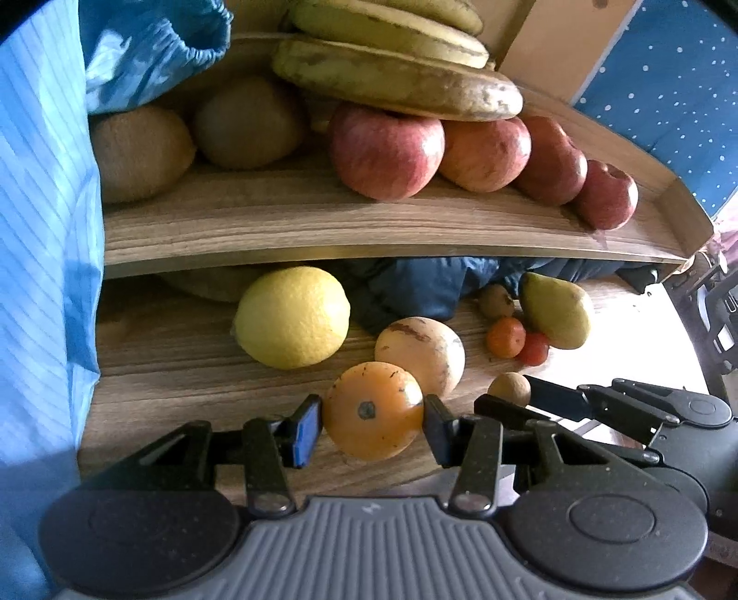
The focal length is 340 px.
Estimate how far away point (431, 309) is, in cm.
21.2
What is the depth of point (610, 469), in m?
0.060
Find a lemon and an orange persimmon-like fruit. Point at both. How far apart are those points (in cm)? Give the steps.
Lemon: at (290, 321), depth ~ 16.2 cm
Orange persimmon-like fruit: at (372, 407), depth ~ 13.4 cm
Gap in the image plane ~ 5.2 cm
Depth gap = 16.2 - 13.4 = 2.8 cm
Total distance = sqrt(gap in the image plane**2 + depth gap**2) = sqrt(5.2**2 + 2.8**2) = 5.9 cm
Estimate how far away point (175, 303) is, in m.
0.194
